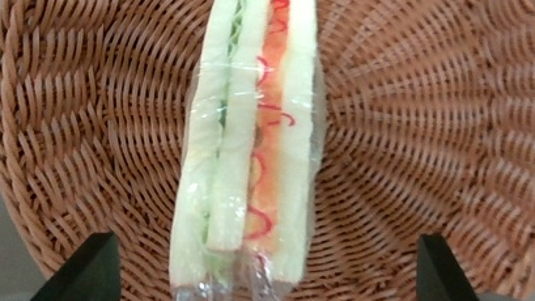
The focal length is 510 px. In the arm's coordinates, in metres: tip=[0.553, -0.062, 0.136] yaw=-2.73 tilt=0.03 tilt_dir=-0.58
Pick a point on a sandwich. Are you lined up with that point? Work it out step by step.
Sandwich: at (253, 152)
Where the gripper would land: (275, 221)
Gap right in the picture ≈ -0.010 m
Gap up in the picture ≈ 0.021 m
Picture right, in the arm's axes = (cos(yaw), sin(yaw)) = (cos(-2.73), sin(-2.73)) = (-0.916, -0.400)
Picture up, in the arm's axes = (-sin(yaw), cos(yaw)) = (0.400, -0.916)
Move = gap right · picture right + gap up · picture up = -0.010 · (-0.916, -0.400) + 0.021 · (0.400, -0.916) = (0.018, -0.015) m
New position = tip + move = (0.553, -0.062) + (0.018, -0.015) = (0.571, -0.077) m
Distance to move = √(0.018² + (-0.015)²) = 0.023 m
Lined up (within 0.02 m)? 0.023 ≥ 0.02, so no
